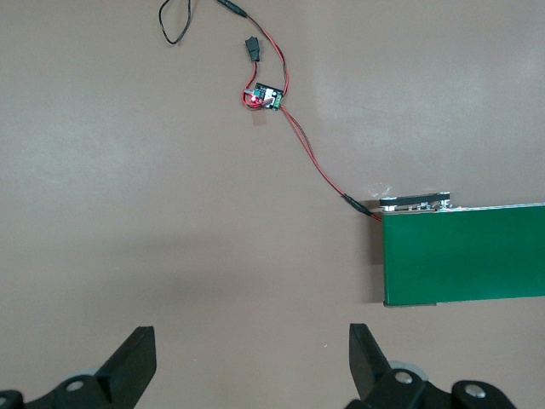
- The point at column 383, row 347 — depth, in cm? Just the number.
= 61.5
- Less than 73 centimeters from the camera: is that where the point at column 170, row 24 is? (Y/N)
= Y
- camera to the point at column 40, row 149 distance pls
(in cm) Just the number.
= 59.4
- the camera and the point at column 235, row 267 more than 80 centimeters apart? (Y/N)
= N
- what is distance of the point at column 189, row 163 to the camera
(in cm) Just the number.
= 58.9
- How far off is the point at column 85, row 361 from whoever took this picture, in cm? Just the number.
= 63.8
